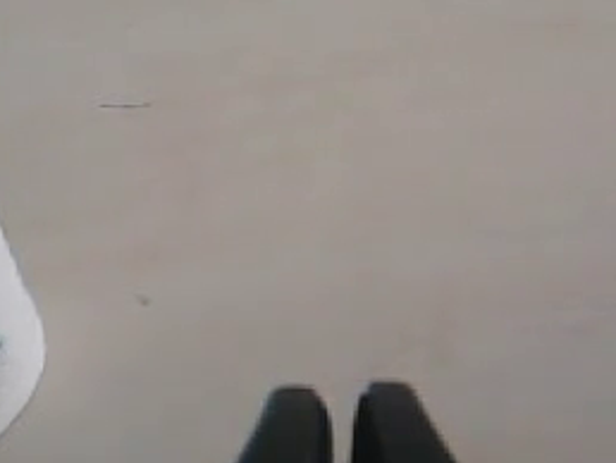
camera to the point at (540, 418) distance pls
The point at (540, 418) sits about 31.2 centimeters away.

Guess how far the point at (576, 17) is from the lens.
44.7 centimeters.

Can you tell if the point at (595, 34) is closer to the camera than the point at (395, 332)? Yes or no?
No.

How far does the point at (395, 368) lie from the point of view of this shot?
33.6 centimeters.

From where this photo was taken, how far away is the point at (464, 325)?
Roughly 34.2 centimeters.

depth of the point at (547, 72)
About 42.4 centimeters from the camera.

In three-dimensional space, how far apart are the point at (395, 332) and the point at (540, 418)?
Just about 5.3 centimeters.

